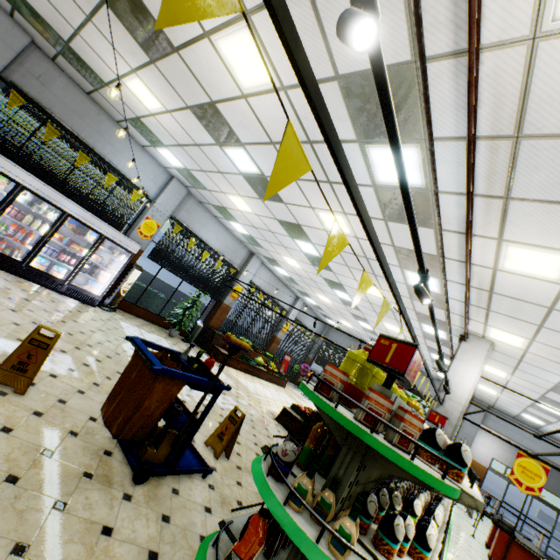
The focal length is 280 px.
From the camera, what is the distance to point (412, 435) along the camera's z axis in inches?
62.6

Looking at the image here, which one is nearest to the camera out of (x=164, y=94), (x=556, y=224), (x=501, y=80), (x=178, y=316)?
(x=501, y=80)

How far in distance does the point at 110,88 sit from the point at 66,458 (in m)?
7.72

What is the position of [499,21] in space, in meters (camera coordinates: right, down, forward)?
(1.68, -1.98, 2.15)

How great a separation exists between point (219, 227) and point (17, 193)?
6532 mm

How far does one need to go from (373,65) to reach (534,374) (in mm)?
9970

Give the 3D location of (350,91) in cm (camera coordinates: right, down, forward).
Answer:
(84, -225, 334)

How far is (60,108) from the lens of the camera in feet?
24.6

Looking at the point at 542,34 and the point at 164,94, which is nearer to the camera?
the point at 542,34

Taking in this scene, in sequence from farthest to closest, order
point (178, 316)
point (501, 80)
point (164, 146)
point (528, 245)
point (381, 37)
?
point (178, 316) > point (164, 146) > point (528, 245) > point (381, 37) > point (501, 80)

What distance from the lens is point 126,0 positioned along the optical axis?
13.2 feet

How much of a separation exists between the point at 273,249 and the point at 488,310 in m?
7.29

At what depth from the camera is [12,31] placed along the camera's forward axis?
637cm

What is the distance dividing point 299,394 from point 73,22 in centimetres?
1763

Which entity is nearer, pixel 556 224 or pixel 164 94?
pixel 556 224

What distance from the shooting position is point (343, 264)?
27.7 feet

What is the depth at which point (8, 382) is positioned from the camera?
3.18 m

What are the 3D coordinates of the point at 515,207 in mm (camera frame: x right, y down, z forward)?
(2943, -901, 3494)

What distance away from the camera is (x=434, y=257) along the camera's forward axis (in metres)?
5.45

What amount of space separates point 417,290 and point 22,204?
872 cm

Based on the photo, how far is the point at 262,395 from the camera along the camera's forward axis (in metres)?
10.7

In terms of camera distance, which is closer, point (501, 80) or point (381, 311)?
point (381, 311)

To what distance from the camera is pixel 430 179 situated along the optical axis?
12.6 feet
